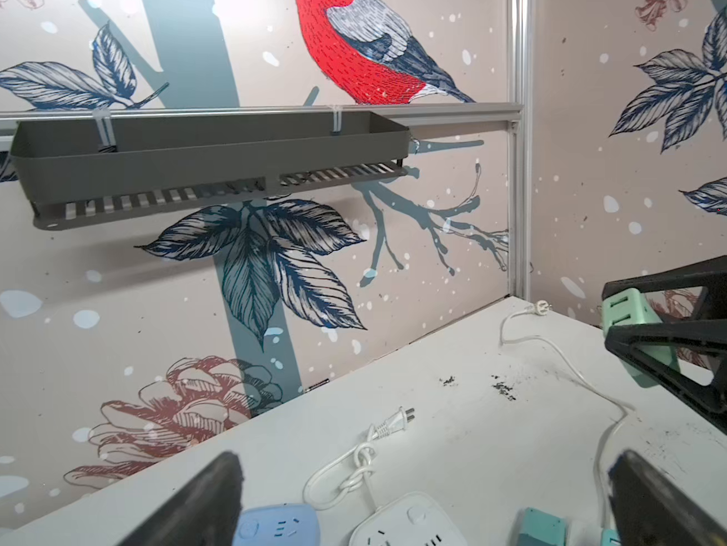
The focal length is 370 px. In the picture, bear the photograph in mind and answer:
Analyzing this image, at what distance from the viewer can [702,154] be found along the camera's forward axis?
503 millimetres

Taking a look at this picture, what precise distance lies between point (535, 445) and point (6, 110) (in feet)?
2.33

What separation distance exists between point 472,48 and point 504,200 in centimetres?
32.1

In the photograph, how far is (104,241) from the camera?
0.53 meters

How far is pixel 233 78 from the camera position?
21.71 inches

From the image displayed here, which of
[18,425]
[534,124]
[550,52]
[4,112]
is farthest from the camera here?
[534,124]

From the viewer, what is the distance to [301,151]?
1.431 feet

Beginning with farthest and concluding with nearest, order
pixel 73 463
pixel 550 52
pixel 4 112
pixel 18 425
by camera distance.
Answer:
pixel 550 52 → pixel 73 463 → pixel 18 425 → pixel 4 112

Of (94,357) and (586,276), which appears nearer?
(94,357)

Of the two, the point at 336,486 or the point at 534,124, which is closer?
the point at 336,486

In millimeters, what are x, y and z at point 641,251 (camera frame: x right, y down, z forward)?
(523, -38, 629)

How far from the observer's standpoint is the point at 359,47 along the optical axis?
2.040 ft

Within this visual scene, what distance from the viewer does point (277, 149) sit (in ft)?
1.39

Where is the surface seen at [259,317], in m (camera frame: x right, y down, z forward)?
(-0.160, 0.065, 0.640)

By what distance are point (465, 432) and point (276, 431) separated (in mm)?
278

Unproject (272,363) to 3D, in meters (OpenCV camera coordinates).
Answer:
(-0.144, 0.139, 0.665)

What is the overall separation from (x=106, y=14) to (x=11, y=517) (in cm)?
57.0

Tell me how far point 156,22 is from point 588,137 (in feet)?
2.34

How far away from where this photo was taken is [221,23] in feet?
1.74

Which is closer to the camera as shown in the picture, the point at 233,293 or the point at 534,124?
the point at 233,293

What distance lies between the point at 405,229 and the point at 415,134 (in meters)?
0.17

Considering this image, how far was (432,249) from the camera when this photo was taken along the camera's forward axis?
78.7 cm

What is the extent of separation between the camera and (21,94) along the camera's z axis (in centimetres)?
46.1
